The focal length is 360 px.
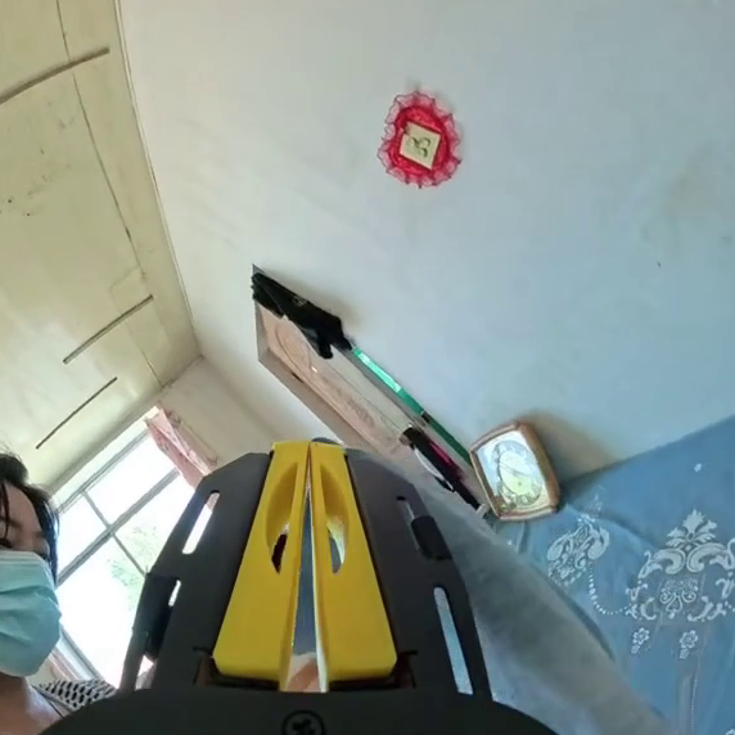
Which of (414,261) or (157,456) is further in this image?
(157,456)

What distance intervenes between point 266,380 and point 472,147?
8.877 feet

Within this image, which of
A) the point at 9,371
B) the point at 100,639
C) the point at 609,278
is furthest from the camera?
the point at 100,639

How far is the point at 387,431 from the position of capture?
2.267 m

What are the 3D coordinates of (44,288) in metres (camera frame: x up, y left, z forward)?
(0.725, 2.255, 1.932)

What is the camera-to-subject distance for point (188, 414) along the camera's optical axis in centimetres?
384.2

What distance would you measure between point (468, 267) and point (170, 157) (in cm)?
186.2

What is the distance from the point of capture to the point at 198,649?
0.046 meters

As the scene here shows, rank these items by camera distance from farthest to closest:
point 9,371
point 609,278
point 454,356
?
point 9,371
point 454,356
point 609,278

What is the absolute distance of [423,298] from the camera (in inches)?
54.24

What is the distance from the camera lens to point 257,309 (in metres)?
2.412

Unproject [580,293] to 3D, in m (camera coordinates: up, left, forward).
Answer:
(0.228, -0.592, 0.932)

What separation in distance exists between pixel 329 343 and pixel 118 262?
194.8 centimetres

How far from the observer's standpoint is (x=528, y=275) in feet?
3.349

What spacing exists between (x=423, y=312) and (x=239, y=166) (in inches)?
42.55

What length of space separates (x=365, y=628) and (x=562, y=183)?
1.021 meters

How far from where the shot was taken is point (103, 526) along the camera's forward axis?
133.53 inches

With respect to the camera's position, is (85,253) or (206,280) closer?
(85,253)

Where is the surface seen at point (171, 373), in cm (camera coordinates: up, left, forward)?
(1.2, 233.5, 393.3)

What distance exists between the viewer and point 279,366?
2.963m

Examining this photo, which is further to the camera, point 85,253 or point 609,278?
point 85,253

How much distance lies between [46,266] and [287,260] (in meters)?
1.774

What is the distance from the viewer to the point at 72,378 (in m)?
2.704
